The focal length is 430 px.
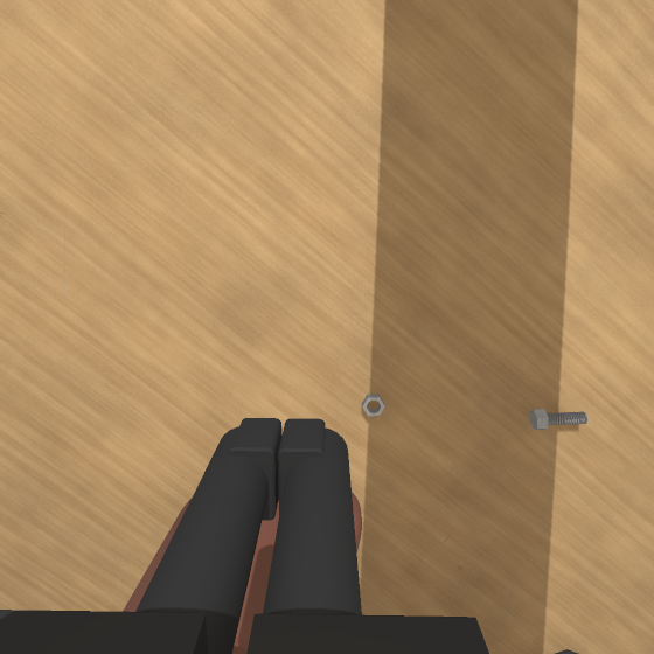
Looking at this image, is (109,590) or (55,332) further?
(109,590)

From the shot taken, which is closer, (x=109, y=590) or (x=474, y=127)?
(x=474, y=127)

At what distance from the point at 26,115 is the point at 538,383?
269 millimetres

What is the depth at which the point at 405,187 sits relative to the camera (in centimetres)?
19.6

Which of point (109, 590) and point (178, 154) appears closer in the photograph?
point (178, 154)

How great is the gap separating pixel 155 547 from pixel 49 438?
8.1 cm

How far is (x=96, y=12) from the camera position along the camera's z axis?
0.185 meters

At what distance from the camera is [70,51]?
189 millimetres

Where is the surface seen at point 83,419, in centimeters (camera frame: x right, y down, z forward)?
(-12.5, 4.8, 22.2)

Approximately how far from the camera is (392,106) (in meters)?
0.190

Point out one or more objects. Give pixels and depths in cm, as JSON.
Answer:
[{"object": "nut", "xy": [376, 410], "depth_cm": 21.4}, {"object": "bolt", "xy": [555, 418], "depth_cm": 20.9}]

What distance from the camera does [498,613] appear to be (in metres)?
0.238

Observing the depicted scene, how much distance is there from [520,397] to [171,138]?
20.5 centimetres

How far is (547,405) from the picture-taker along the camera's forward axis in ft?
0.704

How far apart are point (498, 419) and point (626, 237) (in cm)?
10.3

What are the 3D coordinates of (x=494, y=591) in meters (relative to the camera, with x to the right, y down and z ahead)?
(0.091, 0.144, 0.236)

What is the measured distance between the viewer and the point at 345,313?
0.683ft

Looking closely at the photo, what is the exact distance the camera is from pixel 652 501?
22.3 centimetres
